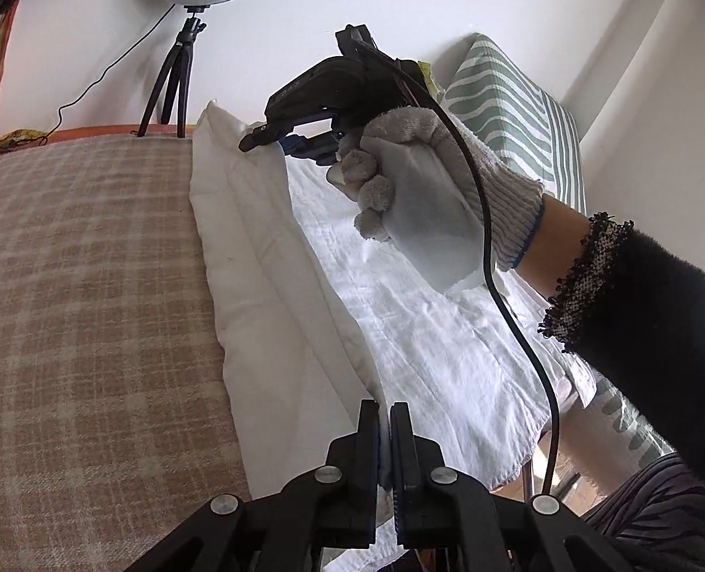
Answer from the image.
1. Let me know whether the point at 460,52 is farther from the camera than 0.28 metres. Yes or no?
Yes
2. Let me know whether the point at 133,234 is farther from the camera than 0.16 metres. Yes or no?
Yes
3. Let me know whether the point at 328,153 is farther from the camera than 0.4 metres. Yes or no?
No
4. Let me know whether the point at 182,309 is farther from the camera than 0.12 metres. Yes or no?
Yes
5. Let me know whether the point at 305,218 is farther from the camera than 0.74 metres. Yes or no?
No
